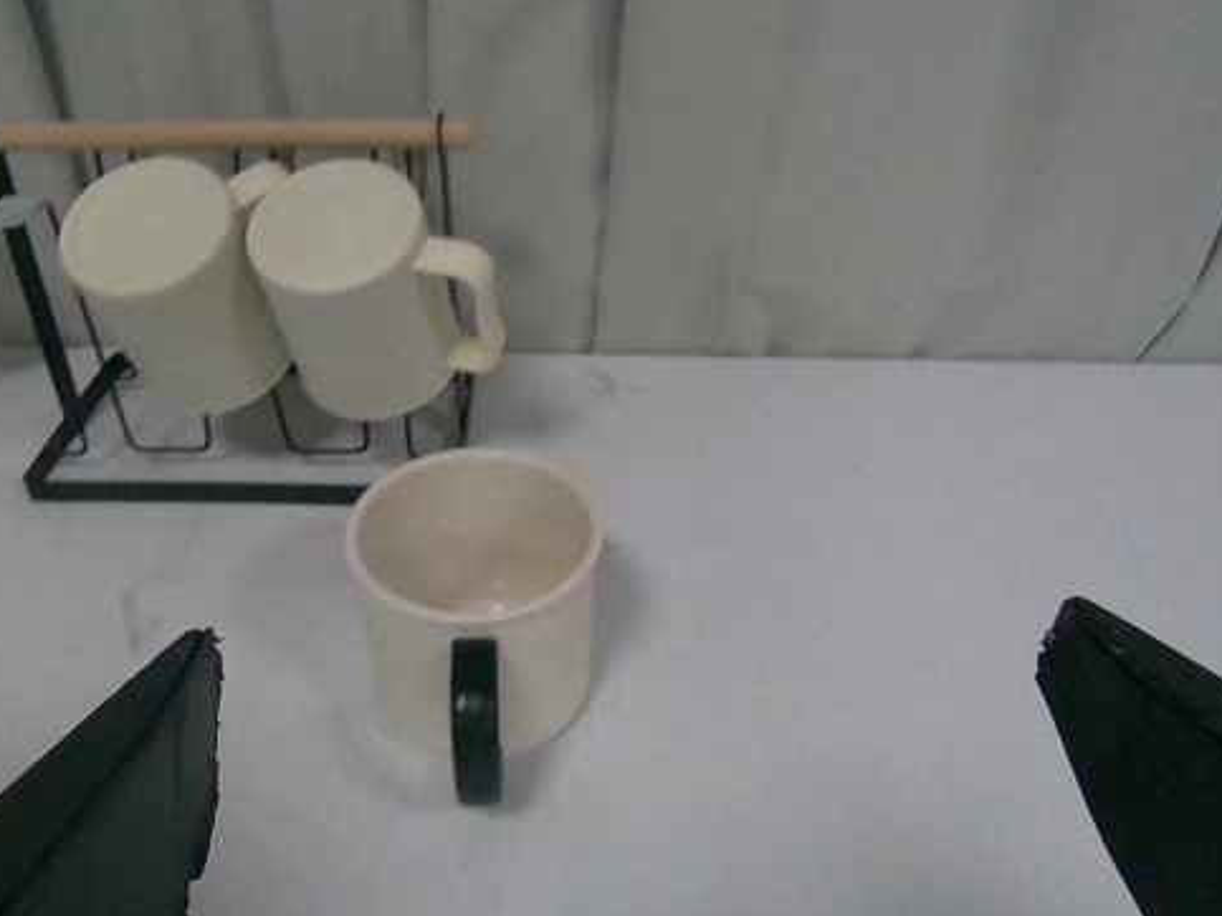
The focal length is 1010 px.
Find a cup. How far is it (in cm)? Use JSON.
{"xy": [471, 547], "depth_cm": 43.8}
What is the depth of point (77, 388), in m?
0.594
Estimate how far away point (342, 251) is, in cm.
41.2
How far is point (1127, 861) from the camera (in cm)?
8.9
